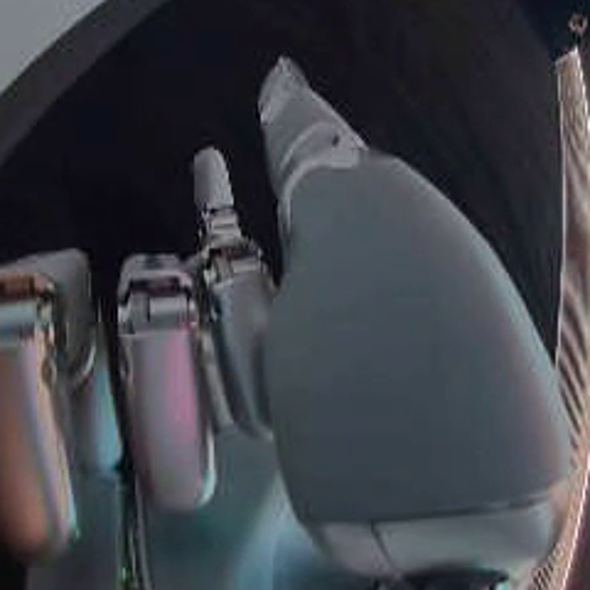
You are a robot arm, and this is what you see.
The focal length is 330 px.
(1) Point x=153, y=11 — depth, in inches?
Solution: about 11.0 inches
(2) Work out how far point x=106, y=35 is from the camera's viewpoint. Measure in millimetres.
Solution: about 237 millimetres
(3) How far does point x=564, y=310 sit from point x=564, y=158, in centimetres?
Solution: about 92.2 centimetres
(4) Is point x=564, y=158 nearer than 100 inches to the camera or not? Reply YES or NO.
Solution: YES
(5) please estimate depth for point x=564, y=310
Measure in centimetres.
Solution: about 127.7 centimetres
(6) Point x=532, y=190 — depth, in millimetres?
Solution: about 1289 millimetres
